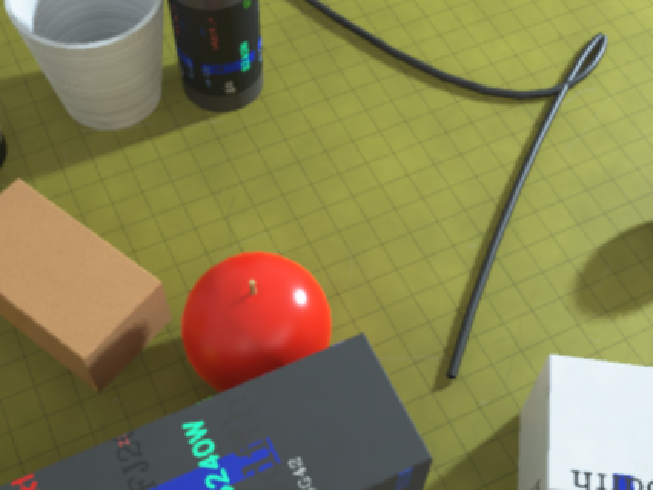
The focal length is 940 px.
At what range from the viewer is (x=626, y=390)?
16.43 inches

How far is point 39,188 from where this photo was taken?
556 mm

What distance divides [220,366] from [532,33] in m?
0.330

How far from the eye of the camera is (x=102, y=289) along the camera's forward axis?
0.474 metres

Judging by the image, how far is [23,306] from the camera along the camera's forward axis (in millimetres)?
468

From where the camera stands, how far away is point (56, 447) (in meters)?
0.473

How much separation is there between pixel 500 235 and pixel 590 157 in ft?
0.286

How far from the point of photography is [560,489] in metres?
0.393

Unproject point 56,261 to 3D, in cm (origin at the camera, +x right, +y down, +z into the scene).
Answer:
(-13.7, 0.9, 48.2)

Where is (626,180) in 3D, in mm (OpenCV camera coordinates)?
(181, -39, 566)

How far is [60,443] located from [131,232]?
0.418 ft

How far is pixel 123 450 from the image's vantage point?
1.307 feet

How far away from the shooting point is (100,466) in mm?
395

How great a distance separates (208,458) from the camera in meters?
0.397

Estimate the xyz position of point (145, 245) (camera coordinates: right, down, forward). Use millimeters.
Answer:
(-103, 0, 537)
